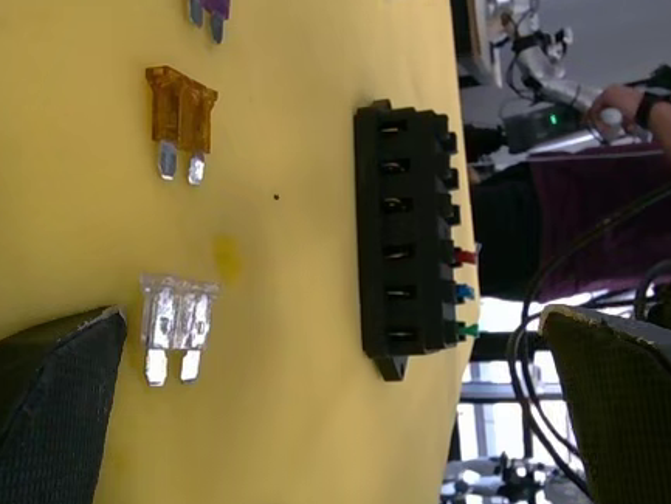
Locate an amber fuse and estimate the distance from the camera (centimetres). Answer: (178, 118), 11.5 cm
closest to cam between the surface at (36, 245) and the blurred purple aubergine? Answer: I don't see any blurred purple aubergine in this image.
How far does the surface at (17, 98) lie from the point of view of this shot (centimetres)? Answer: In this image, the depth of the surface at (17, 98) is roughly 8.2 cm.
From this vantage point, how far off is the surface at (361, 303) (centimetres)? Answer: The surface at (361, 303) is at a depth of 22.7 cm.
